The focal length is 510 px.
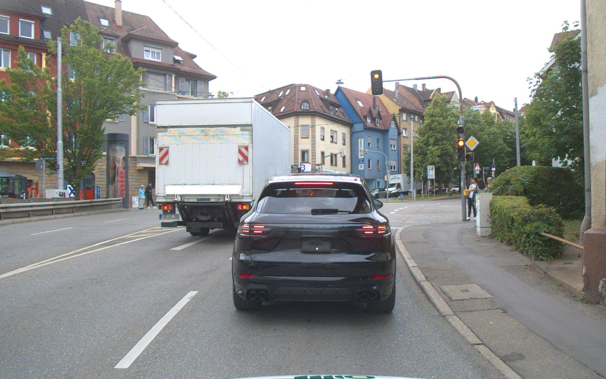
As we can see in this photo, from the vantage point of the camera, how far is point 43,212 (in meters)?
23.5

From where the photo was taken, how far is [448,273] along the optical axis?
26.6 ft

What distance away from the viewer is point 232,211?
1284cm

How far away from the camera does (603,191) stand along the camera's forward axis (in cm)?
634

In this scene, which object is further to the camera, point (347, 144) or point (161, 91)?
point (347, 144)

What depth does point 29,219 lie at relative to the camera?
21.8 m

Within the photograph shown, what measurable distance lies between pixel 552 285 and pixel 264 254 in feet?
13.8

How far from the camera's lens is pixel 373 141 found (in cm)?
7985

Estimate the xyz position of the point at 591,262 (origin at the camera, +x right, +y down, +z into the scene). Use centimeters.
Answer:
(349, 89, 628)

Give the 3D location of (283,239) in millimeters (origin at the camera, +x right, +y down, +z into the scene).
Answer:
(-273, 563, 5662)

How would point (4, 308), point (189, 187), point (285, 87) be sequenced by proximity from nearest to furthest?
point (4, 308)
point (189, 187)
point (285, 87)

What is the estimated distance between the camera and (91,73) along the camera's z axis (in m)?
27.3

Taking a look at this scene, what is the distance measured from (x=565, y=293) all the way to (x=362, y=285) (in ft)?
9.78

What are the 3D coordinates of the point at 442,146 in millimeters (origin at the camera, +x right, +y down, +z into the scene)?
(16780, -4738, 63608)

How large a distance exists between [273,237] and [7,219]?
62.5ft

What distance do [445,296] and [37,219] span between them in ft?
67.4

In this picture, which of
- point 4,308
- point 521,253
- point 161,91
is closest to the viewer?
point 4,308

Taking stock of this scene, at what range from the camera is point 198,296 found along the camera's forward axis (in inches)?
275

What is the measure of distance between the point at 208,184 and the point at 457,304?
309 inches

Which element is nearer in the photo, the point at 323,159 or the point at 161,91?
the point at 161,91

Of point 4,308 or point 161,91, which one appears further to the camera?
point 161,91

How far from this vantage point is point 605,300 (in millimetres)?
6179

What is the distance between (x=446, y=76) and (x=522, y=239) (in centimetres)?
1217
